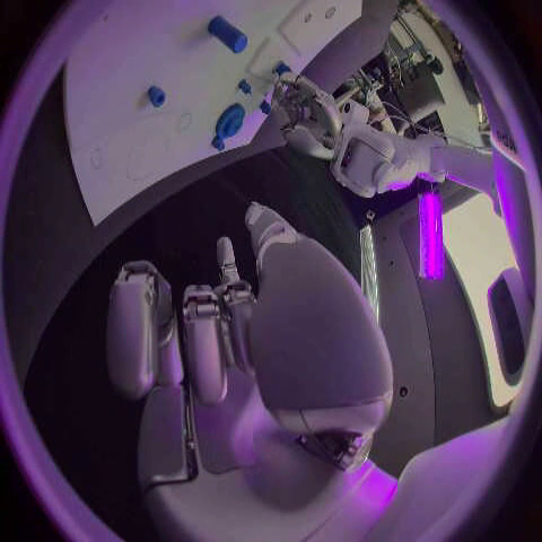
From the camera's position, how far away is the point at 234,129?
0.228m

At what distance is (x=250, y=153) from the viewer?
496 millimetres

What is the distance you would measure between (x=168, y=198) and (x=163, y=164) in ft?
0.394

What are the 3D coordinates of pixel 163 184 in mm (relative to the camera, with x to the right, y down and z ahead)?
(-216, -143, 251)

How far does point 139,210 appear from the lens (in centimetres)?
21.5

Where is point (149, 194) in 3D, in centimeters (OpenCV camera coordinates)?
(-22.4, -11.6, 22.3)

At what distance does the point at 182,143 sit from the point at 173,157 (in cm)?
2.2

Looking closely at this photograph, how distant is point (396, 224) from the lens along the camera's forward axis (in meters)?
1.849

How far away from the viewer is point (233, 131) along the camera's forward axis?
9.06 inches

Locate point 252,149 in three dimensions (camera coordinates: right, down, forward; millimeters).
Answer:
(-55, -355, 489)

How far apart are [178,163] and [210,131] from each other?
0.070 meters

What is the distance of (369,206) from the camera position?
212.6 centimetres

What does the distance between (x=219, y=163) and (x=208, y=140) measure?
0.170 metres

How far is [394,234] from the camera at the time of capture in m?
1.797

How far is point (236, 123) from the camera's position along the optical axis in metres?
0.221

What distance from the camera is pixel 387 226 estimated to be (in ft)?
6.445
